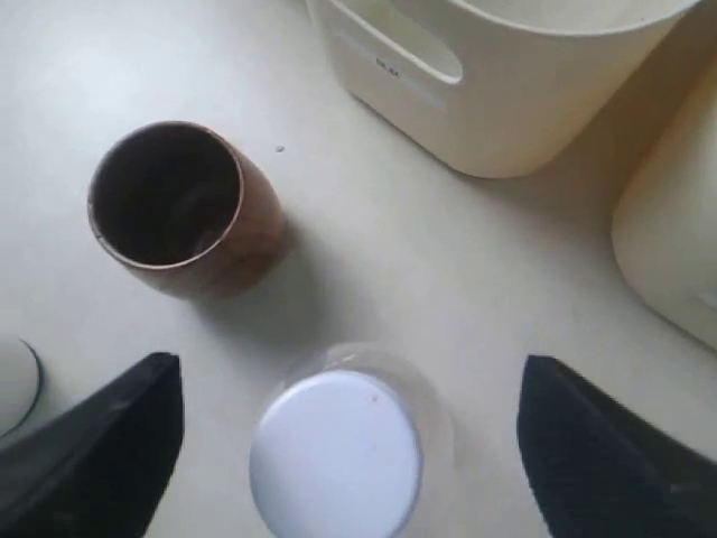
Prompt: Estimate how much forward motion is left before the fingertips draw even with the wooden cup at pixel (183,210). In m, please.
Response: 0.169

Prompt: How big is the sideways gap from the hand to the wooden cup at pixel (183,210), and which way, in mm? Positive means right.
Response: -86

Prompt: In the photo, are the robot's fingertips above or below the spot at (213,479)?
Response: above

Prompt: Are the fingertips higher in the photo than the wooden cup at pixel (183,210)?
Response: no

